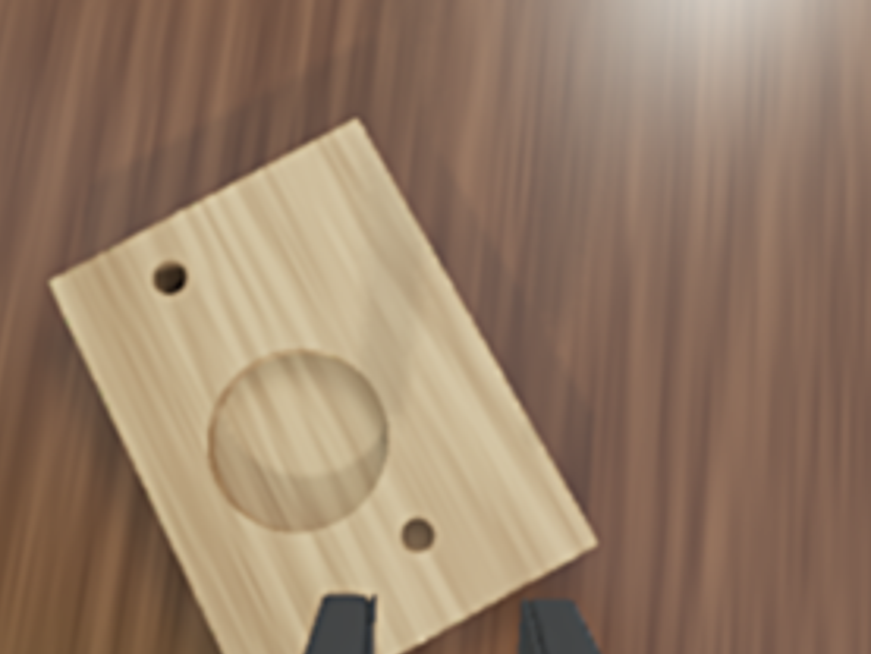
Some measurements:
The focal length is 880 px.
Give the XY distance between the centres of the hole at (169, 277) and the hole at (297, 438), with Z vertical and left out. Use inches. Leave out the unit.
1.6
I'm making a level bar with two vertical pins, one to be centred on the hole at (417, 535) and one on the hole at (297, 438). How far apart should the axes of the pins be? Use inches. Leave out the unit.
1.1
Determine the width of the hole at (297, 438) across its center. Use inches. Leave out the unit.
1.4
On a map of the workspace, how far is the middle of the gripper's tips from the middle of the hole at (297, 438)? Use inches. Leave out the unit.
1.7
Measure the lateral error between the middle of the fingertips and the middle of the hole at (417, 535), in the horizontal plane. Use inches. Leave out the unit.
0.6
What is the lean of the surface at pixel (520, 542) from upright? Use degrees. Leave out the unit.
90
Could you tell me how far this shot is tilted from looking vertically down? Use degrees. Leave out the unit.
11
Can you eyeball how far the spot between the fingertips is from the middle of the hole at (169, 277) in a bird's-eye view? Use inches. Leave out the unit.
3.3
